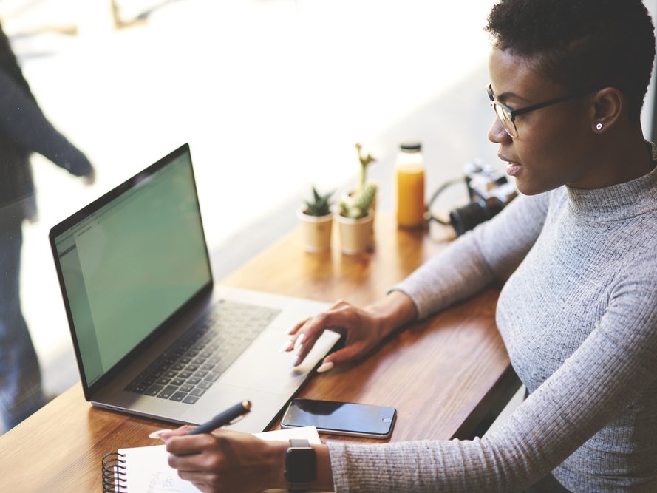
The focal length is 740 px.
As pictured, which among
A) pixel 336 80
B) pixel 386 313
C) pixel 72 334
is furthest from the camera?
pixel 336 80

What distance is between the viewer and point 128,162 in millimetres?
1466

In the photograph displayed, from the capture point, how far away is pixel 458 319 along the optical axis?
138 cm

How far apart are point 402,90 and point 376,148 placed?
37 centimetres

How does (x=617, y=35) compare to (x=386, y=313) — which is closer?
(x=617, y=35)

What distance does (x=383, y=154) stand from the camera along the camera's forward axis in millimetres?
3108

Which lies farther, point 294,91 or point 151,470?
point 294,91

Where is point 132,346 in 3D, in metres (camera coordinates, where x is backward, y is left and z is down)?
(-1.23, 0.33, 0.17)

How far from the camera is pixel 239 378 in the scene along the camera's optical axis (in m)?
1.21

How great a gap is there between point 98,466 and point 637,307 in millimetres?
758

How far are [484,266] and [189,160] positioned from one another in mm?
602

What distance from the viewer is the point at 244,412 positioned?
2.89 ft

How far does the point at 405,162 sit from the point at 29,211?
85cm

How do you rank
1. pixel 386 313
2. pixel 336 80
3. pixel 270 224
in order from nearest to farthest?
pixel 386 313 < pixel 270 224 < pixel 336 80

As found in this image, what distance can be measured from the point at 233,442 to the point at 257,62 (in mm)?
1164

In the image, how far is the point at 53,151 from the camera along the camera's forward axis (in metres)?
1.27

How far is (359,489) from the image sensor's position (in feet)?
3.00

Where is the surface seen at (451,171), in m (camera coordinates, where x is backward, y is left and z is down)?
(-3.10, -0.52, -0.31)

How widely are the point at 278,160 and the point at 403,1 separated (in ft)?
2.51

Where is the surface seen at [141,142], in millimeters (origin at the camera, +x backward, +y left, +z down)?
(-1493, 377, -210)

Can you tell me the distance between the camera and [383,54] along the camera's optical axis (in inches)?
98.2

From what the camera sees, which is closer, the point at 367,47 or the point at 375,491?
the point at 375,491

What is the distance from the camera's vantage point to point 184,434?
945 mm
